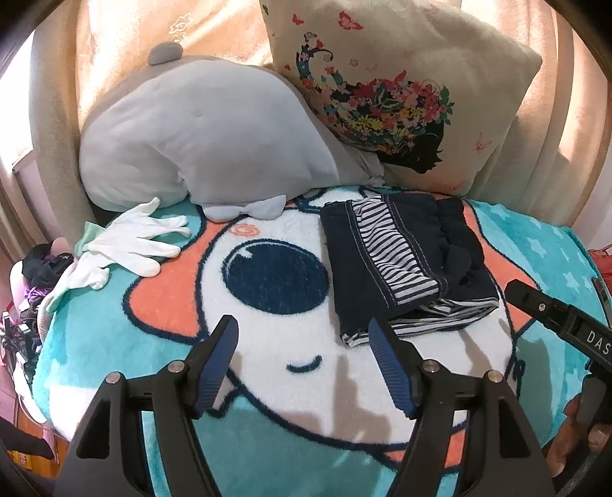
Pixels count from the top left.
From the lens, the point at x=227, y=400 is about 138 mm away.
The point at x=438, y=93 sits 181 mm from the camera.
The point at x=414, y=131 has a depth from the camera of 232 mm.
The camera is separated from the point at x=230, y=191 by 257 mm.
By my estimate, the point at x=132, y=181 is 228 mm from the camera.
The direct distance between the point at x=458, y=213 and the point at x=227, y=400 works out to 270 mm.
